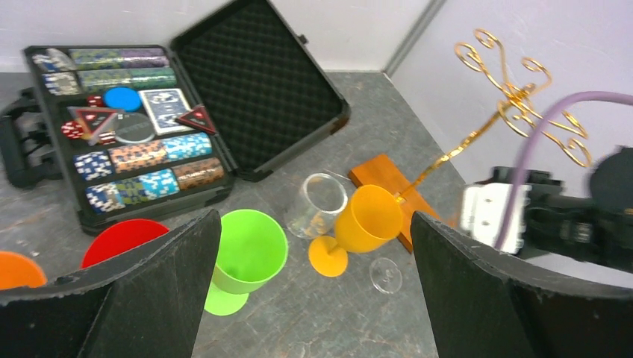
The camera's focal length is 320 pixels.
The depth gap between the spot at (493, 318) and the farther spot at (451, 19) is 77.1cm.
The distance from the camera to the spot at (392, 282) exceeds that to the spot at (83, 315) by 52.3cm.
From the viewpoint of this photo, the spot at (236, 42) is 60.6cm away.
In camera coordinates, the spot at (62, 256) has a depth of 40.6cm.
